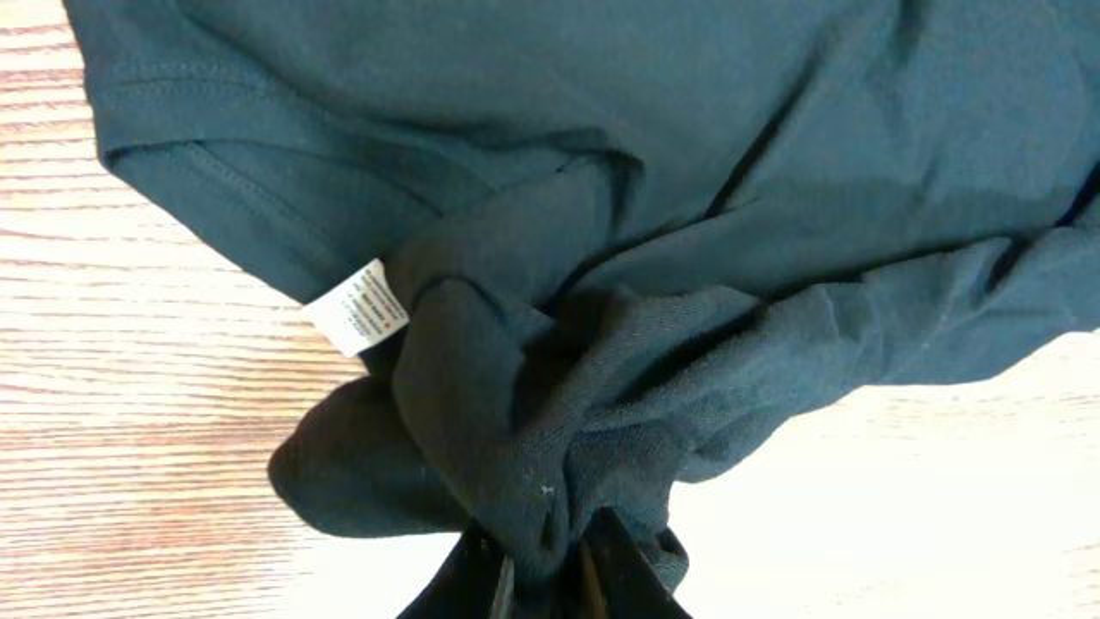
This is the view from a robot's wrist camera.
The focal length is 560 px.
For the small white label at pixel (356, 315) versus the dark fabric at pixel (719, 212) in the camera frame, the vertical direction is down.
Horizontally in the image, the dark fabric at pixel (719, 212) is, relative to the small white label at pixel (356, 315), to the right.
